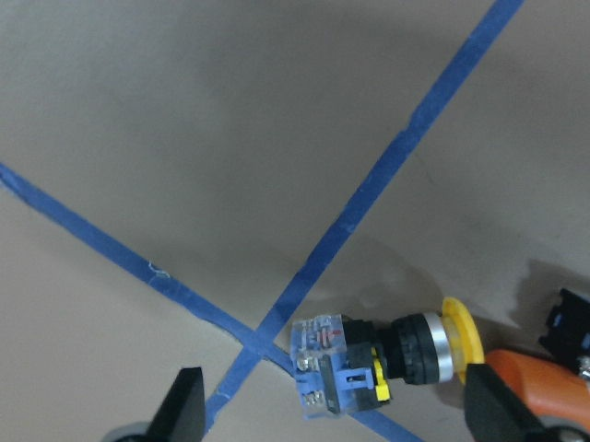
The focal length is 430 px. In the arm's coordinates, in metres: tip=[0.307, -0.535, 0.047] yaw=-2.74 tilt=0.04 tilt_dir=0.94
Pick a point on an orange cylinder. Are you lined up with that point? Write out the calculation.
Orange cylinder: pixel (546, 386)
Where the gripper would land: (330, 369)
Error right in the picture ≈ 0.087 m
Error up in the picture ≈ -0.012 m
Picture right, in the arm's axes = (cos(yaw), sin(yaw)) = (cos(-2.74), sin(-2.74)) = (-0.920, -0.391)
Picture up, in the arm's axes = (-sin(yaw), cos(yaw)) = (0.391, -0.920)
Move = error right · picture right + error up · picture up = 0.087 · (-0.920, -0.391) + (-0.012) · (0.391, -0.920) = (-0.085, -0.023) m
New position = tip + move = (0.307, -0.535) + (-0.085, -0.023) = (0.222, -0.558) m
Length of the move = √((-0.085)² + (-0.023)²) = 0.088 m
Lined up (within 0.02 m)? 0.088 ≥ 0.02, so no
